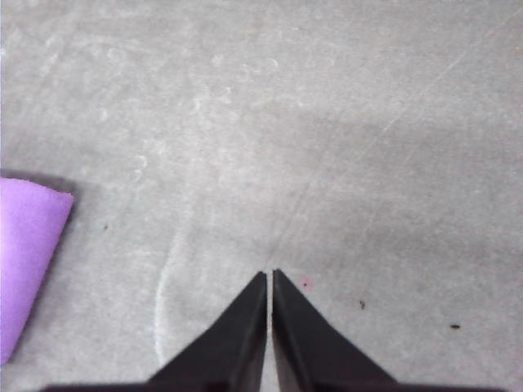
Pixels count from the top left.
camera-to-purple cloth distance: 260 millimetres
